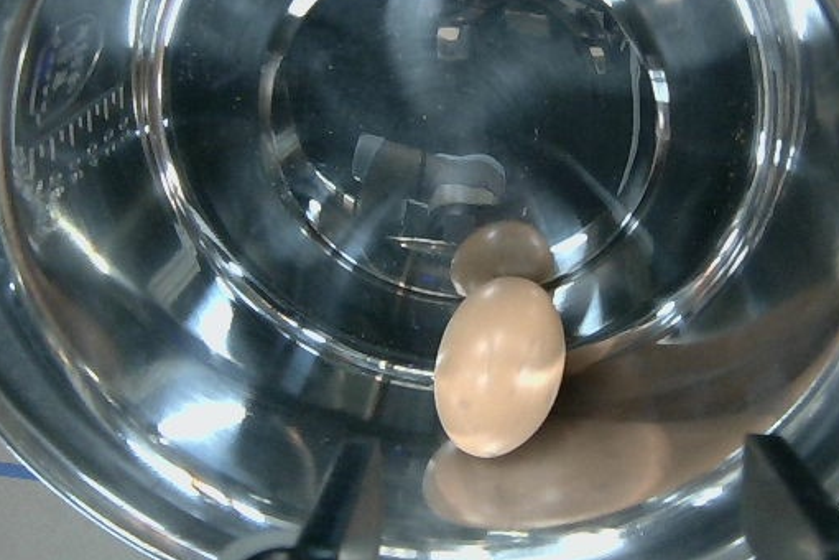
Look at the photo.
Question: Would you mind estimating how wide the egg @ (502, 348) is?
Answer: It measures about 41 mm.

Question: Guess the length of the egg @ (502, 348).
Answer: Somewhere around 60 mm.

